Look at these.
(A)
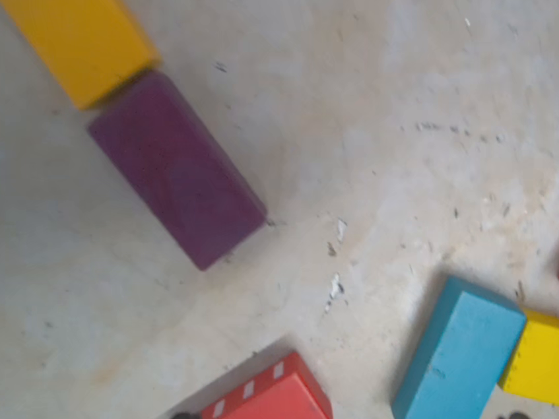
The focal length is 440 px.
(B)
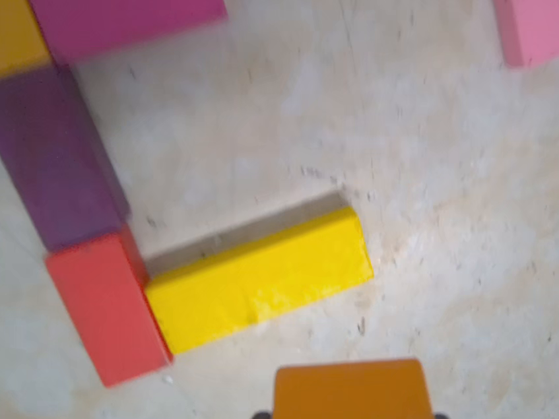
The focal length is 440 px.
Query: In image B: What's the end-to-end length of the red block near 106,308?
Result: I make the red block near 106,308 about 5.7 centimetres.
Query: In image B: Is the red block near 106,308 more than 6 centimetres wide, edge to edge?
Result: No
